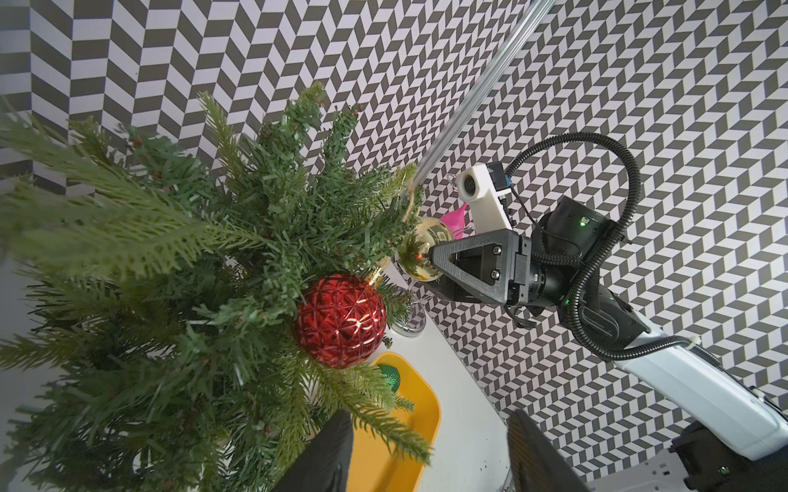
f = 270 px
Query: Quick one: fingertip distance to the gold ornament at (426, 232)? Reply in plain English.
Result: Distance from the fingertips to the gold ornament at (426, 232): 17.3 cm.
